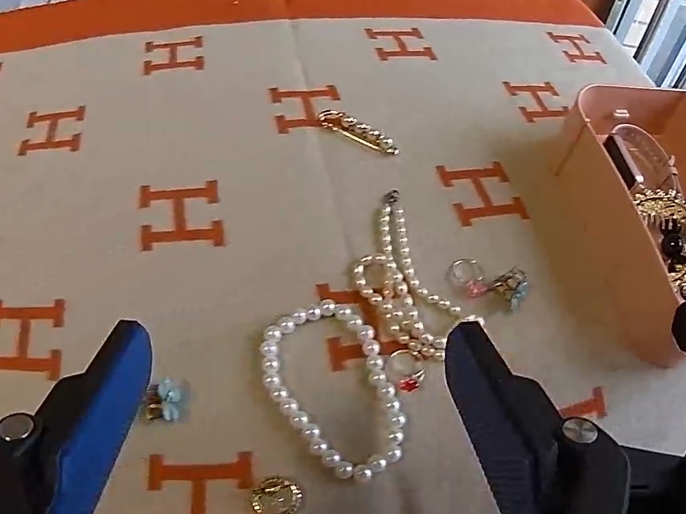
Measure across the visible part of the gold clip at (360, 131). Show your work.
Real size ≈ 5.5 cm
Edge pixels: (319, 113), (397, 148)
Apparent size = √((397 - 319)² + (148 - 113)²) = 85 px
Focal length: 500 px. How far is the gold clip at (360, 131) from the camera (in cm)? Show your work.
Distance from the camera = focal length · real size / apparent size = 500 · 5.5 / 85 = 32.4 cm
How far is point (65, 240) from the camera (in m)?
0.254
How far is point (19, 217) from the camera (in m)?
0.262
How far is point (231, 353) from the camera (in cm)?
21.9
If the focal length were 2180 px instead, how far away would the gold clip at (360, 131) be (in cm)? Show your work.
Distance from the camera = focal length · real size / apparent size = 2180 · 5.5 / 85 = 141.1 cm
